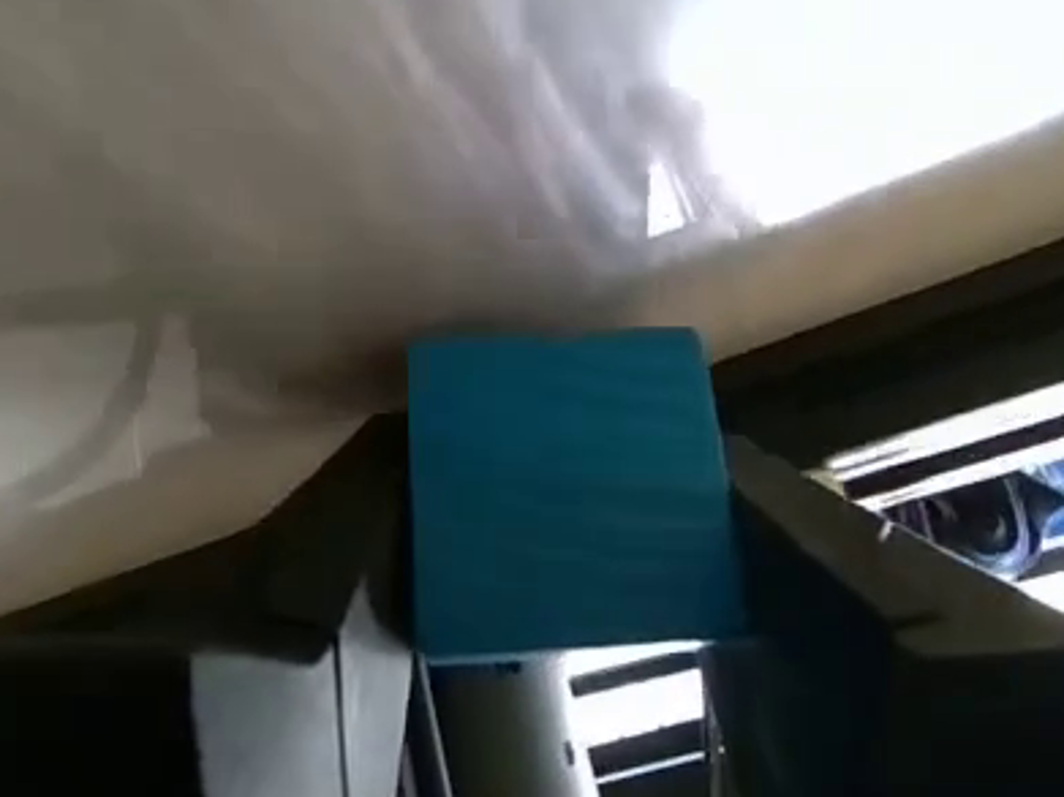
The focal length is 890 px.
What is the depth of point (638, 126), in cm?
6.1
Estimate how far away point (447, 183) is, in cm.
6.3
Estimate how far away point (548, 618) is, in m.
0.077
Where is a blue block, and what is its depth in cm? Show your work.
Pixel: (570, 480)
Edge pixels: (412, 501), (727, 483)
Size in pixels = √((727 − 412)² + (501 − 483)²) = 316 px
True size ≈ 3.0 cm
Depth = focal length × true size / size in pixels = 890 × 3.0 / 316 = 8.4 cm
